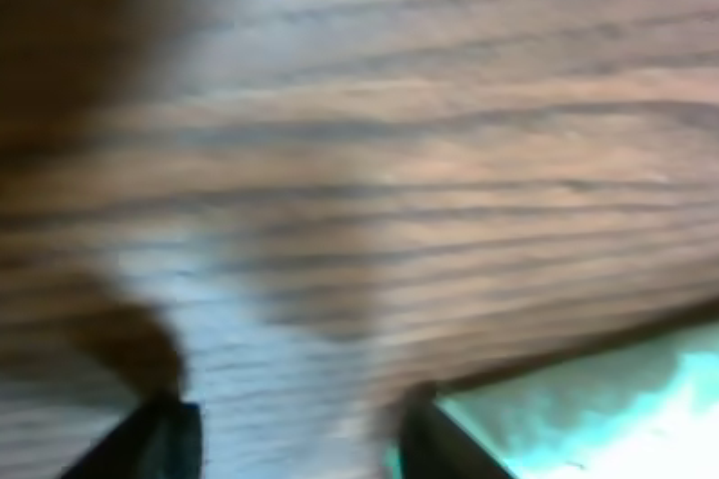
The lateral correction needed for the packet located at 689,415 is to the right.
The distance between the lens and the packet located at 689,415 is 123 millimetres.
